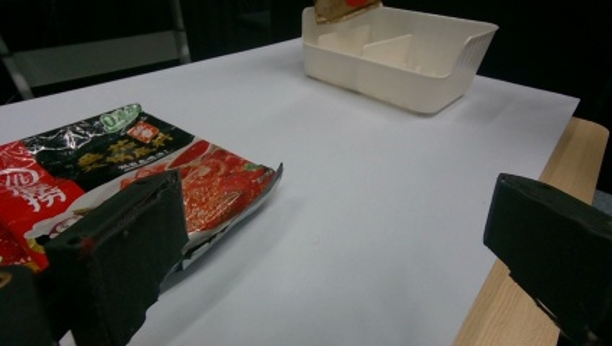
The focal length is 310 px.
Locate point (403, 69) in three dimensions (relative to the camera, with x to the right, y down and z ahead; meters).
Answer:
(0.113, -0.120, 0.362)

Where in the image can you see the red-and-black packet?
[143,173]

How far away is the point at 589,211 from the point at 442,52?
1.451 ft

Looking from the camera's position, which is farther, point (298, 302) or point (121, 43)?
point (121, 43)

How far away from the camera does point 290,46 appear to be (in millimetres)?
621

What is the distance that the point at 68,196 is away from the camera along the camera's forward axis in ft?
0.648

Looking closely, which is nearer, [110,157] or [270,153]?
[110,157]

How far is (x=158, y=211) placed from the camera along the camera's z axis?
70 mm

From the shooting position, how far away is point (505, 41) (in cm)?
60.4

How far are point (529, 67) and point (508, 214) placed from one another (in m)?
0.662

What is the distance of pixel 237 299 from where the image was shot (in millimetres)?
179

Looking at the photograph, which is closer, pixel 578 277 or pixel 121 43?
pixel 578 277

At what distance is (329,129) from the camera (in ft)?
1.149

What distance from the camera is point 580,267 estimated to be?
0.207 ft

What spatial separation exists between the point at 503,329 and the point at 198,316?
6.62 inches

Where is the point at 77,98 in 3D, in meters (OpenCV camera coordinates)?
(-0.286, -0.094, 0.388)

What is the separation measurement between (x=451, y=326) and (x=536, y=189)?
125 millimetres

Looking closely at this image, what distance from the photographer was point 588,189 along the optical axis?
0.970 ft
